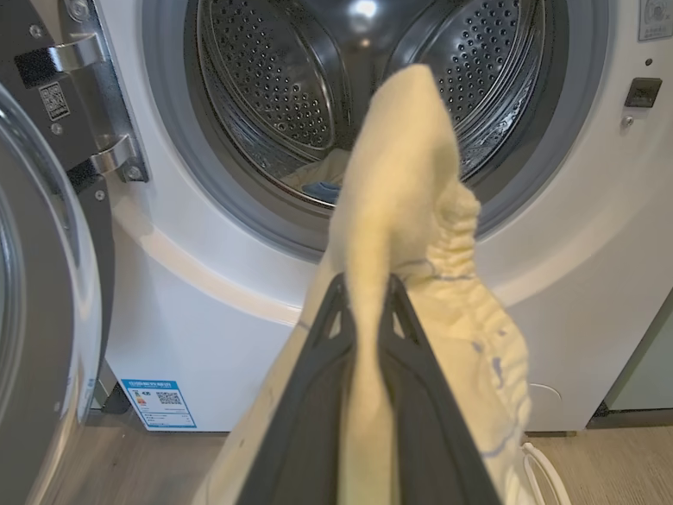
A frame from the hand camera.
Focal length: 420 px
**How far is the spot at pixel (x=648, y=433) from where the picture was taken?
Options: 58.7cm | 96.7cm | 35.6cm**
58.7cm

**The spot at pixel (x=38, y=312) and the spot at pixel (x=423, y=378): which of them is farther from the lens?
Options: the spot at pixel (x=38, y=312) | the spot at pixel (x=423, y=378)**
the spot at pixel (x=38, y=312)

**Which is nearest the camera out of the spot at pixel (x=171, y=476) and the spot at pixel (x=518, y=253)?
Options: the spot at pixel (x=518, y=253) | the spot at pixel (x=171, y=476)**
the spot at pixel (x=518, y=253)

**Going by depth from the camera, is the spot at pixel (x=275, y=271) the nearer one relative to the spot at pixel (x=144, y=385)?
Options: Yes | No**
Yes

